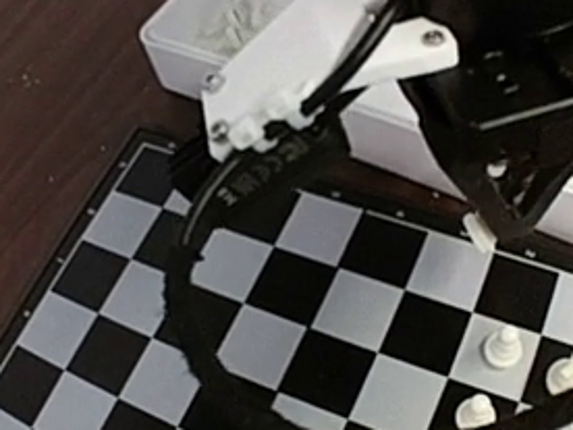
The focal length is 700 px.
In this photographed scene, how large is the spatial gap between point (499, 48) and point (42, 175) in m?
0.299

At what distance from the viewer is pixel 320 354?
0.293 metres

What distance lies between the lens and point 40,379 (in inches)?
12.06

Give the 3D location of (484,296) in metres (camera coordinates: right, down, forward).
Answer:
(0.086, 0.035, 0.295)

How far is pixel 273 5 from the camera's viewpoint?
430mm

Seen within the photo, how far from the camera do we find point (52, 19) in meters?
0.477

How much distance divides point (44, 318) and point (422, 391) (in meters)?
0.181

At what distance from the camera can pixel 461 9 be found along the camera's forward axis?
6.71 inches

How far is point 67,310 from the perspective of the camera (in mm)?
324

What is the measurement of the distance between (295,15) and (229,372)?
15.8 cm

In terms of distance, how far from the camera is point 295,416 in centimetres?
28.0

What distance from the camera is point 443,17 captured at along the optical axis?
176mm

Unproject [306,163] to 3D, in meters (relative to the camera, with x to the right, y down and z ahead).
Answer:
(0.006, -0.015, 0.198)

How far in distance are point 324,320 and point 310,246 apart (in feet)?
0.127

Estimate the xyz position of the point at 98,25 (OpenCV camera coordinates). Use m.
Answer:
(-0.130, -0.131, 0.461)

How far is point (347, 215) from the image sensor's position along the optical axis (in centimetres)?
32.8

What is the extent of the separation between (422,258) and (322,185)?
2.46 inches

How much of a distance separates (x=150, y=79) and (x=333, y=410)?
241 mm
